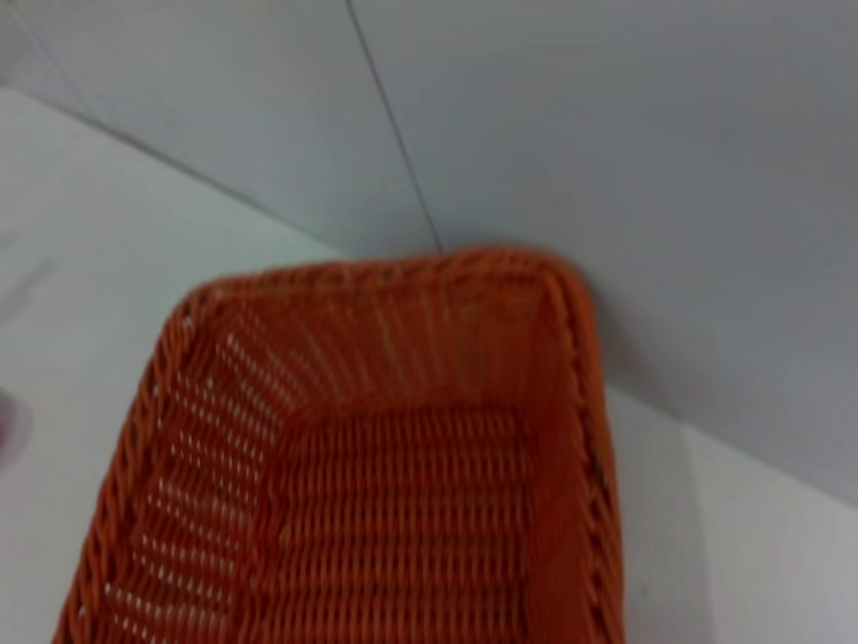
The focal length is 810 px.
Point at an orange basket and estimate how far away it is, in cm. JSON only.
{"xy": [365, 455], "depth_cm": 39.4}
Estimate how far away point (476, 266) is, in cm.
32.8
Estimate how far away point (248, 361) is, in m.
0.38
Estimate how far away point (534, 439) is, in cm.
36.8
